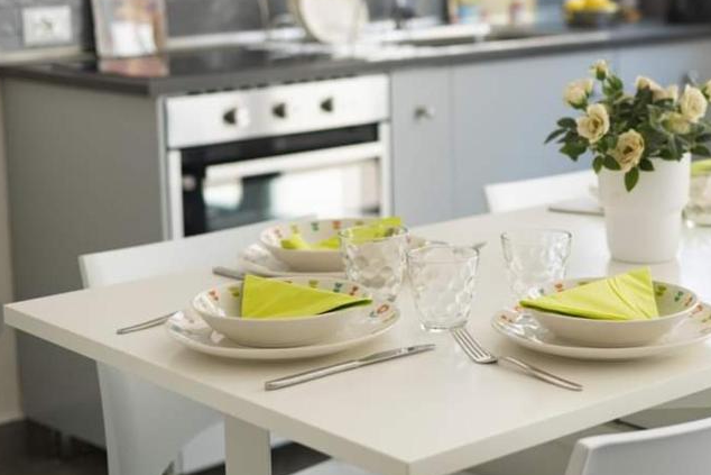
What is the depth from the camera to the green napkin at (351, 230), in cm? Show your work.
Edge pixels: (280, 241), (400, 228)
True size across the view ≈ 18.3 cm
Size in pixels = sqrt((400 - 280)^2 + (241 - 228)^2) = 121 px
Focal length ≈ 1540 px
Distance from the camera = focal length * true size / size in pixels = 1540 * 18.3 / 121 = 232.9 cm
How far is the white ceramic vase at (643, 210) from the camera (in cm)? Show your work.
Edge pixels: (660, 160), (659, 264)
True size across the view ≈ 16.0 cm
Size in pixels = sqrt((660 - 659)^2 + (264 - 160)^2) = 104 px
Distance from the camera = focal length * true size / size in pixels = 1540 * 16.0 / 104 = 236.9 cm
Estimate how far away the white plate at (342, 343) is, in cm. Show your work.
Edge pixels: (170, 333), (396, 324)
True size across the view ≈ 28.0 cm
Size in pixels = sqrt((396 - 170)^2 + (333 - 324)^2) = 226 px
Distance from the camera = focal length * true size / size in pixels = 1540 * 28.0 / 226 = 190.8 cm
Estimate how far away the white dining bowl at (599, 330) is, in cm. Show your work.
Edge pixels: (545, 335), (698, 304)
True size across the view ≈ 19.1 cm
Size in pixels = sqrt((698 - 545)^2 + (335 - 304)^2) = 156 px
Distance from the camera = focal length * true size / size in pixels = 1540 * 19.1 / 156 = 188.6 cm
